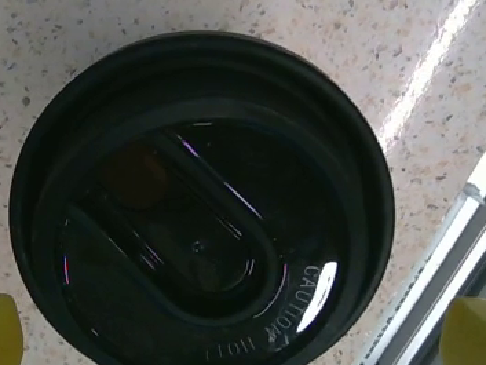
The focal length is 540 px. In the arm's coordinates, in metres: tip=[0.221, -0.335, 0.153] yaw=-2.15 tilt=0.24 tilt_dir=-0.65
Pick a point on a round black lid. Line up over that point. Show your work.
Round black lid: pixel (203, 211)
Spot straight below the gripper: (228, 261)
Offset right in the image ~ -0.005 m
Offset up in the image ~ 0.012 m
Image right, in the arm's axes = (cos(yaw), sin(yaw)) = (cos(-2.15), sin(-2.15)) = (-0.547, -0.837)
Image up, in the arm's axes = (-sin(yaw), cos(yaw)) = (0.837, -0.547)
Move = offset right * image right + offset up * image up = -0.005 * (-0.547, -0.837) + 0.012 * (0.837, -0.547) = (0.013, -0.002) m
Target = tip + move = (0.221, -0.335) + (0.013, -0.002) = (0.234, -0.337) m
Distance to move = sqrt(0.013**2 + (-0.002)**2) = 0.013 m
Already lined up (within 0.02 m)? 0.013 < 0.02, so yes
